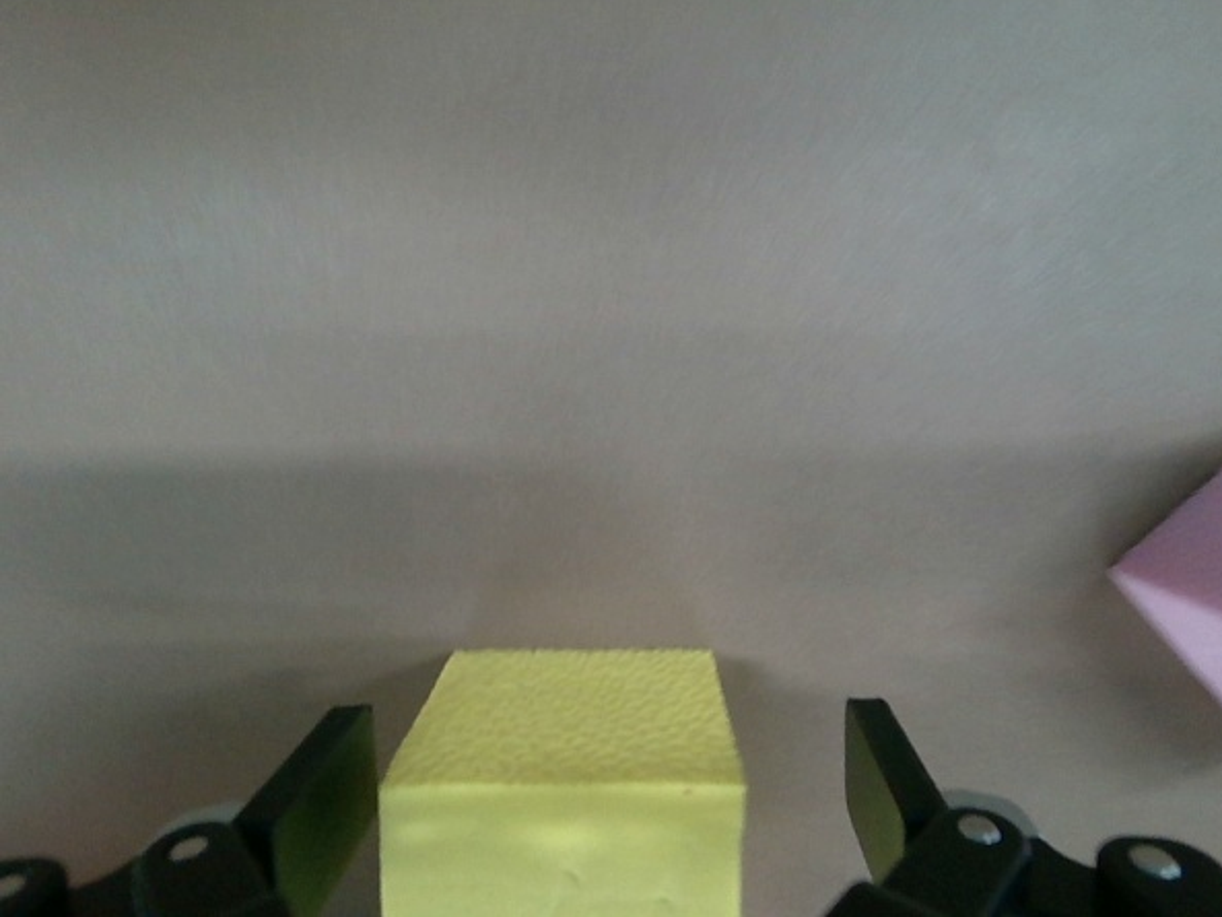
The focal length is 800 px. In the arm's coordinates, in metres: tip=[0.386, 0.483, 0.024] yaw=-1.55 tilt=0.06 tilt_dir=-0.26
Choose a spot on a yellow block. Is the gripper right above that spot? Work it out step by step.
Yellow block: pixel (565, 782)
Going straight down, the gripper lands at: (612, 715)
Offset right in the image ≈ -0.006 m
Offset up in the image ≈ 0.006 m, ignoring height (the point only appears below the landing spot because of the viewpoint)
Image right, in the arm's axes = (cos(yaw), sin(yaw)) = (cos(-1.55), sin(-1.55)) = (0.021, -1.000)
Image up, in the arm's axes = (-sin(yaw), cos(yaw)) = (1.000, 0.021)
Move = offset right × image right + offset up × image up = -0.006 × (0.021, -1.000) + 0.006 × (1.000, 0.021) = (0.006, 0.006) m
New position = tip + move = (0.386, 0.483) + (0.006, 0.006) = (0.392, 0.489) m
Length of the move = √(0.006² + 0.006²) = 0.008 m
Lined up (within 0.02 m)? 0.008 < 0.02, so yes
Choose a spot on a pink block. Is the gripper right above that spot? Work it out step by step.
Pink block: pixel (1220, 578)
Going straight down, the gripper lands at: (612, 715)
Offset right in the image ≈ 0.126 m
Offset up in the image ≈ 0.027 m
Image right, in the arm's axes = (cos(yaw), sin(yaw)) = (cos(-1.55), sin(-1.55)) = (0.021, -1.000)
Image up, in the arm's axes = (-sin(yaw), cos(yaw)) = (1.000, 0.021)
Move = offset right × image right + offset up × image up = 0.126 × (0.021, -1.000) + 0.027 × (1.000, 0.021) = (0.030, -0.125) m
New position = tip + move = (0.386, 0.483) + (0.030, -0.125) = (0.416, 0.358) m
Length of the move = √(0.030² + (-0.125)²) = 0.129 m
Lined up (within 0.02 m)? 0.129 ≥ 0.02, so no
